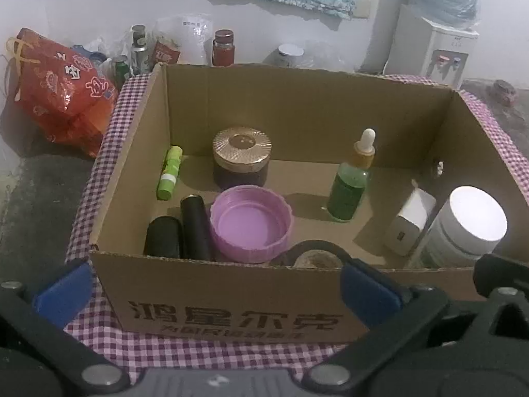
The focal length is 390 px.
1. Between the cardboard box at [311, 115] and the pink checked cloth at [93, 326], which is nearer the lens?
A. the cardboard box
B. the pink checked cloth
B
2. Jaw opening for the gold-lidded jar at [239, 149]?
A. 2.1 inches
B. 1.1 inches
A
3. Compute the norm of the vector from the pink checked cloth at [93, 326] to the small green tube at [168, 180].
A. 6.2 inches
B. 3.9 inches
A
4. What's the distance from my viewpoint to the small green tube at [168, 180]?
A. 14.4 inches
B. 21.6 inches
A
